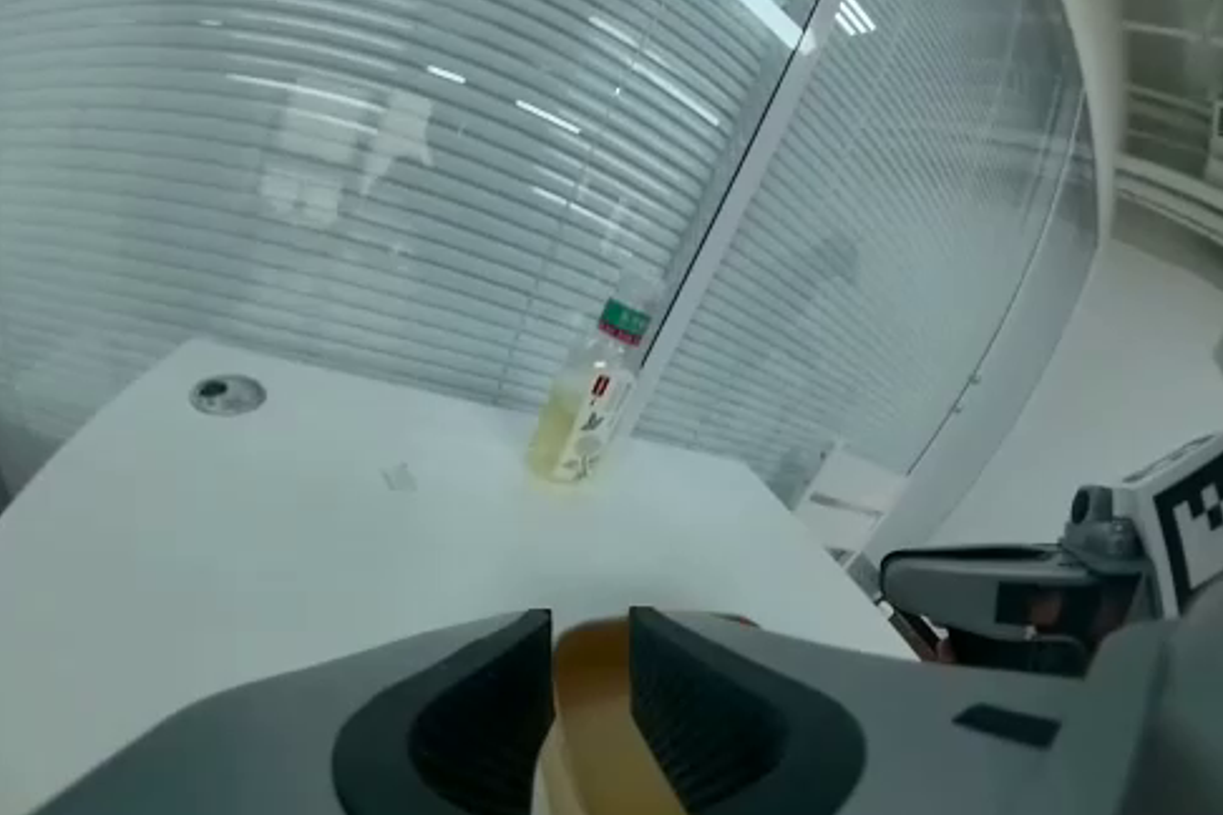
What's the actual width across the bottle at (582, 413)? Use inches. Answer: 2.3 in.
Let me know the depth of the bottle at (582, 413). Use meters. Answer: 0.318 m.
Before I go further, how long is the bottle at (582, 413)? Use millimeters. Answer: 187 mm.
